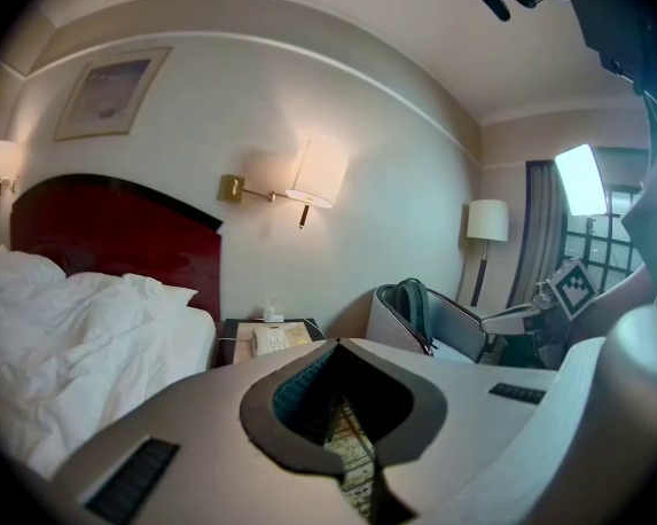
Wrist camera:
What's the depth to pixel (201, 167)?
about 0.678 meters
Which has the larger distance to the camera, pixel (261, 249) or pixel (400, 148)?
pixel (400, 148)
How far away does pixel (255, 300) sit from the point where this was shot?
about 0.934 meters
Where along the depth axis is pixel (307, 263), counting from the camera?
about 1.004 meters
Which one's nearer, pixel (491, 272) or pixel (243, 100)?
pixel (243, 100)
